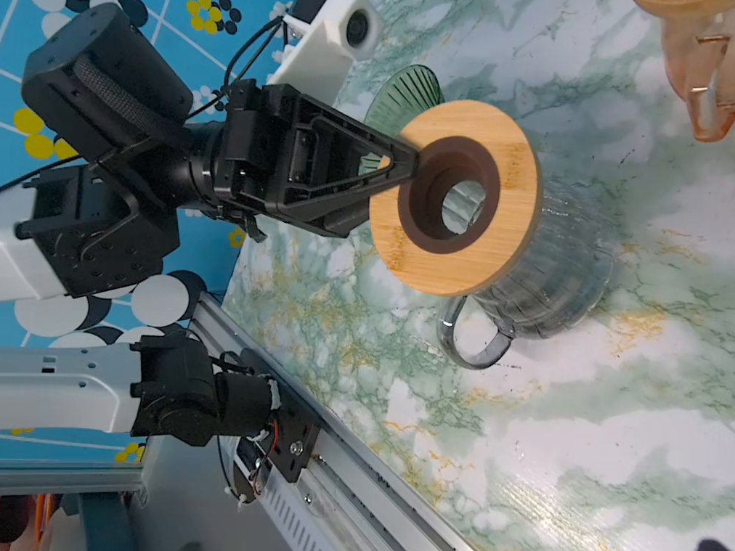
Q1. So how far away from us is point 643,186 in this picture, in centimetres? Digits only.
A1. 30.0

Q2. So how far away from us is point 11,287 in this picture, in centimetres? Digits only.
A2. 36.0

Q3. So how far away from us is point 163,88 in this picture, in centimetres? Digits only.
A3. 32.2

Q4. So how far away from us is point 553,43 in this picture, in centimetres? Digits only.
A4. 39.2

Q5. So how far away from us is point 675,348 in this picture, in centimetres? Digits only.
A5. 26.0

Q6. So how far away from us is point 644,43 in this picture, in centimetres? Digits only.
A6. 32.5

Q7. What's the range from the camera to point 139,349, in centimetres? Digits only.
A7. 51.2

